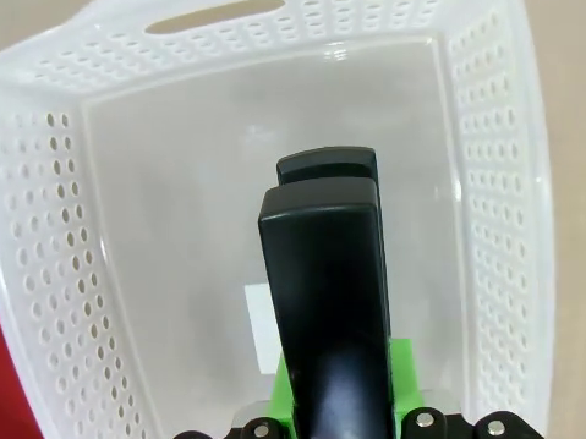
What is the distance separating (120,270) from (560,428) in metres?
0.277

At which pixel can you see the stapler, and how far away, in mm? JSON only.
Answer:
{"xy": [329, 339], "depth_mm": 105}

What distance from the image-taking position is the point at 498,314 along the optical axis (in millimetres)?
176

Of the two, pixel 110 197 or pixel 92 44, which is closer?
pixel 92 44

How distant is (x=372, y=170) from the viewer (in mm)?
131

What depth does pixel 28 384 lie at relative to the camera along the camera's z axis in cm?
16.2

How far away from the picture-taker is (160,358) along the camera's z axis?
23.1 cm

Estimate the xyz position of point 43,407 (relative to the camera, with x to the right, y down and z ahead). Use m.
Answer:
(-0.112, 0.082, 0.163)

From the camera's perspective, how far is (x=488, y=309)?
188 mm

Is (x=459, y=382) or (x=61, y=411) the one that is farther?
(x=459, y=382)

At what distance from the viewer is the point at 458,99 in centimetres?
18.8

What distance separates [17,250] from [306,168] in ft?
0.426

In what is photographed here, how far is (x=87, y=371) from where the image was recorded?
0.643 ft

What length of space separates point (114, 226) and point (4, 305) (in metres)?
0.077

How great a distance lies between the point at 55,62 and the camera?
158 mm

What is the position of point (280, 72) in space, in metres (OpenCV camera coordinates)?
(-0.006, -0.069, 0.202)

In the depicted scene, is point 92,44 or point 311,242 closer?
point 311,242

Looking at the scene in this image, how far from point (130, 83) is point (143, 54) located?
0.035 metres
